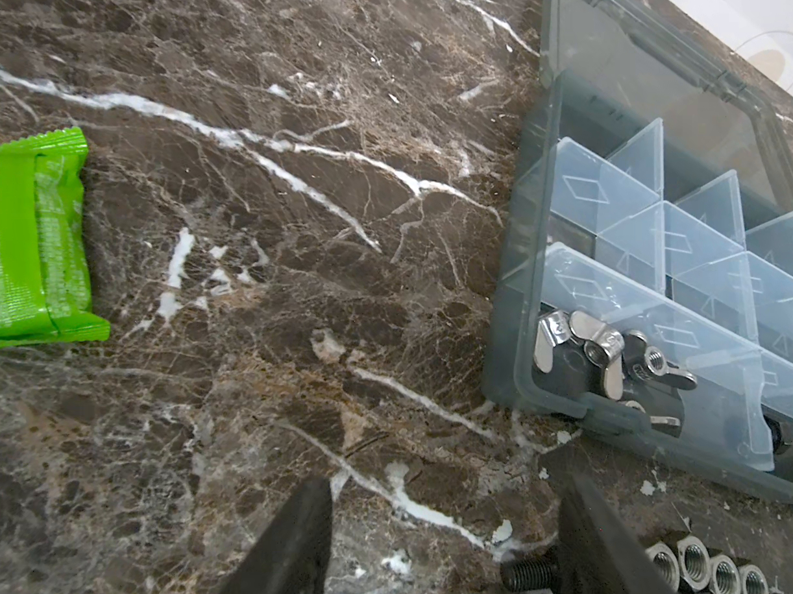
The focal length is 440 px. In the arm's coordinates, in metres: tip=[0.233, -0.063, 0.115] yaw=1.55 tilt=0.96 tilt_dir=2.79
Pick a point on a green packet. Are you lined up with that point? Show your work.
Green packet: pixel (9, 273)
Where the gripper would land if lowered straight down: (327, 487)
Offset right in the picture ≈ -0.118 m
Offset up in the picture ≈ 0.064 m
Picture right, in the arm's axes = (cos(yaw), sin(yaw)) = (cos(1.55), sin(1.55)) = (0.021, 1.000)
Picture up, in the arm's axes = (-sin(yaw), cos(yaw)) = (-1.000, 0.021)
Move = offset right × picture right + offset up × picture up = -0.118 × (0.021, 1.000) + 0.064 × (-1.000, 0.021) = (-0.066, -0.117) m
New position = tip + move = (0.233, -0.063) + (-0.066, -0.117) = (0.167, -0.180) m
Distance to move = √((-0.066)² + (-0.117)²) = 0.134 m
Lined up (within 0.02 m)? 0.134 ≥ 0.02, so no
